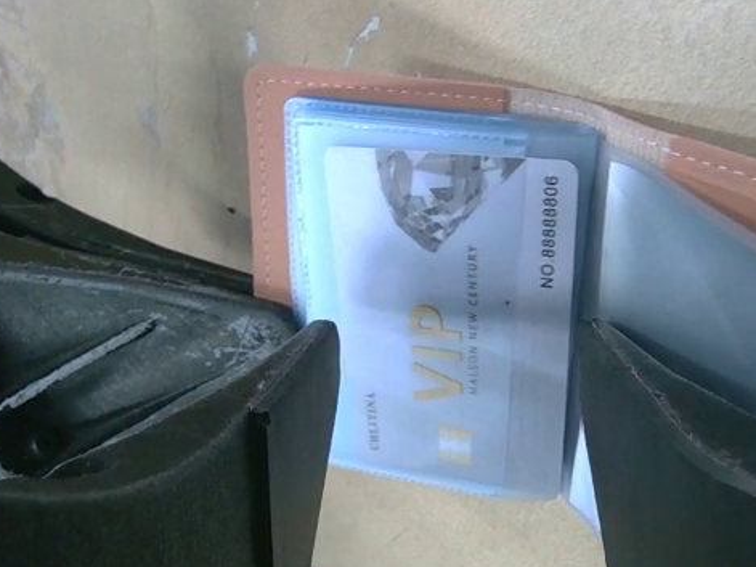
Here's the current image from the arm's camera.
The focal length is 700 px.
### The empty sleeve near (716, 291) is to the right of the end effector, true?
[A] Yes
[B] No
A

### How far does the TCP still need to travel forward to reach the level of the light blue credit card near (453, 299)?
0.006 m

